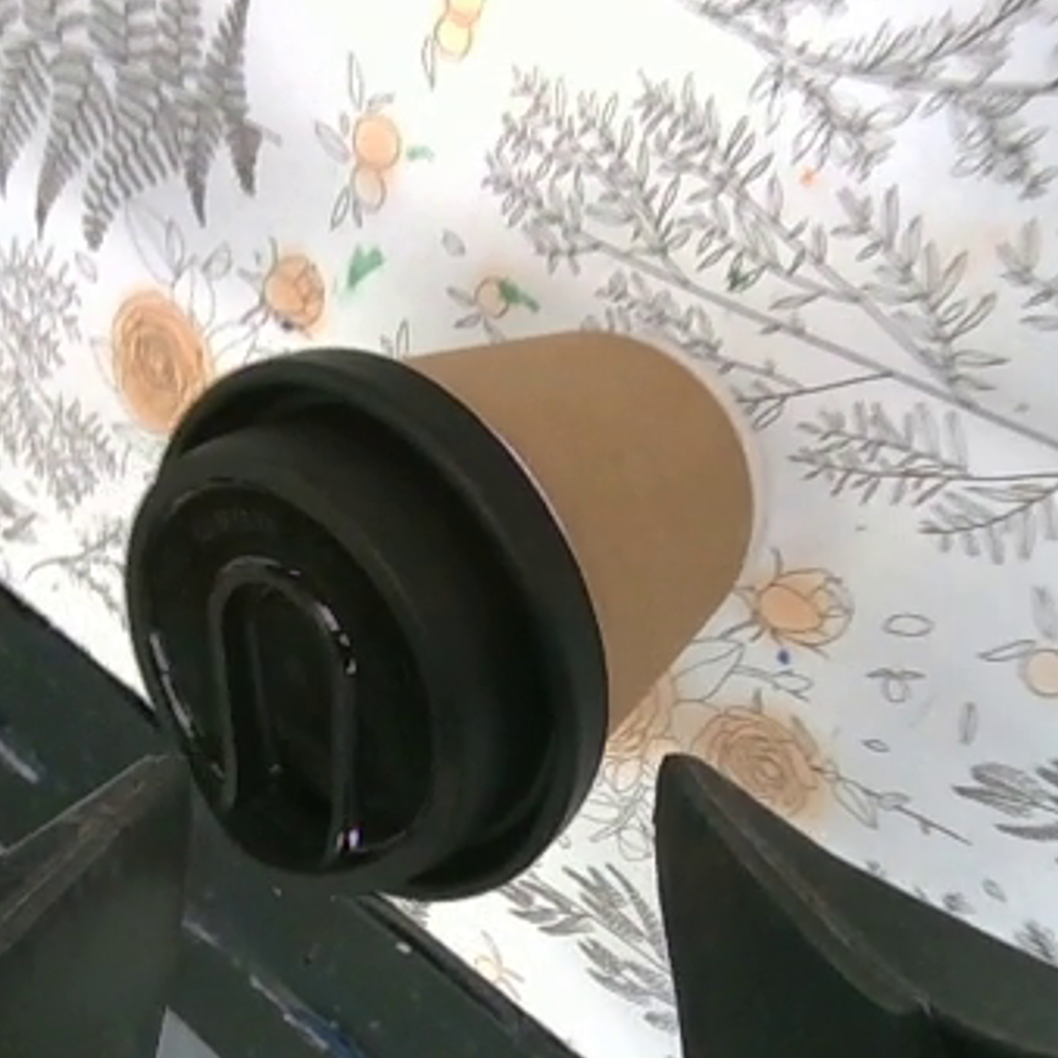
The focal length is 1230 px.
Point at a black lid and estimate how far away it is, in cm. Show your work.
Position in the image: (363, 628)
Edges: (237, 376), (493, 887)
Size in the image = sqrt((493 - 237)^2 + (887 - 376)^2) = 572 px
True size ≈ 8.4 cm
Distance = focal length * true size / size in the image = 1230 * 8.4 / 572 = 18.1 cm
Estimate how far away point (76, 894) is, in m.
0.10
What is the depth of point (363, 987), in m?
0.39
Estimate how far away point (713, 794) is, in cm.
12.9
